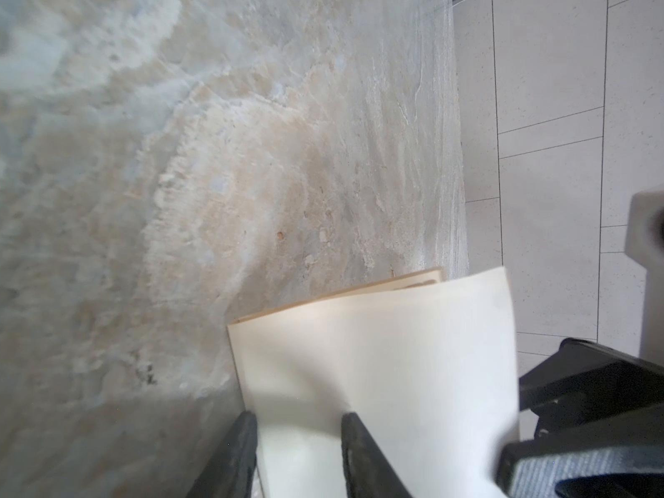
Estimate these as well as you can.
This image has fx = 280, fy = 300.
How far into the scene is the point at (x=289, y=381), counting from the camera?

89 mm

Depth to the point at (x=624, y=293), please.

484 mm

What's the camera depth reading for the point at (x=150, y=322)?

68 mm

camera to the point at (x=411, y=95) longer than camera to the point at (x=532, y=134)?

No

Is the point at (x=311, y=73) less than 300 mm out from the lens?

Yes

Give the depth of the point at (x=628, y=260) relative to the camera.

475 mm

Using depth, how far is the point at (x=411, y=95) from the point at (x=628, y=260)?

447 mm

